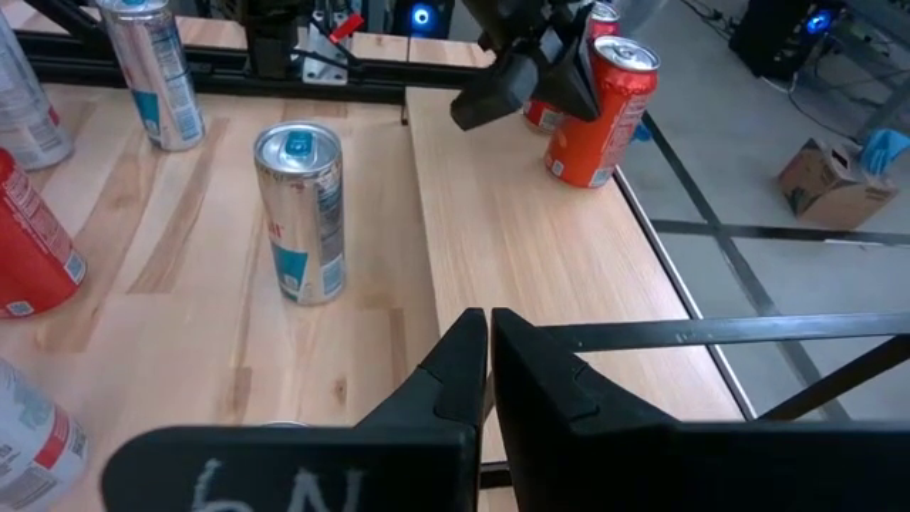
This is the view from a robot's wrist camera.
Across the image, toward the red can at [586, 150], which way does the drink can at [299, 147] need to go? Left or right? Right
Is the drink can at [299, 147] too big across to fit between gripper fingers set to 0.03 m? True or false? True
